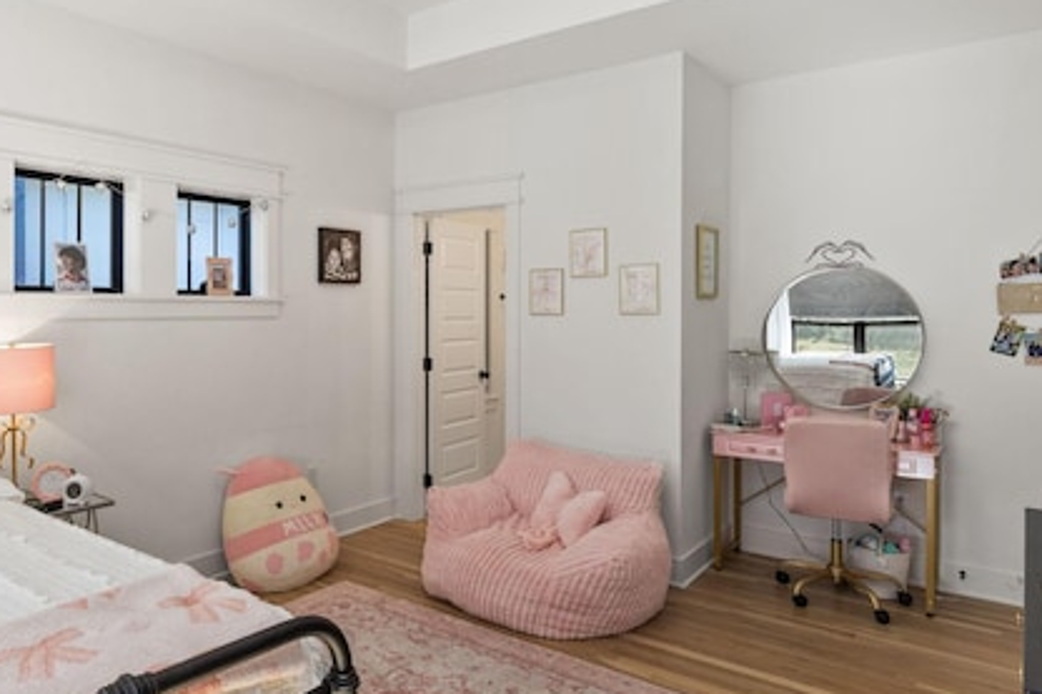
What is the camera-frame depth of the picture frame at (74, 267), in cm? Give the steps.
Edge pixels: (72, 242), (72, 293)
Actual size parallel to the image plane ≈ 23.5 cm
Size in the image = 293 − 242 = 51 px
Focal length ≈ 770 px
Distance = focal length × actual size ÷ size in the image = 770 × 23.5 ÷ 51 = 354.8 cm
